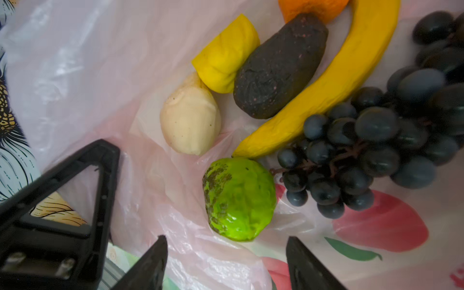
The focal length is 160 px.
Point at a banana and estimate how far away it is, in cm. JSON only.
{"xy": [355, 61], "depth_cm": 11.7}
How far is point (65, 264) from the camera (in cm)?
9.2
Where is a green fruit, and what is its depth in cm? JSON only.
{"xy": [239, 188], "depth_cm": 12.9}
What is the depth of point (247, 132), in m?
0.18
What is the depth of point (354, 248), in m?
0.14
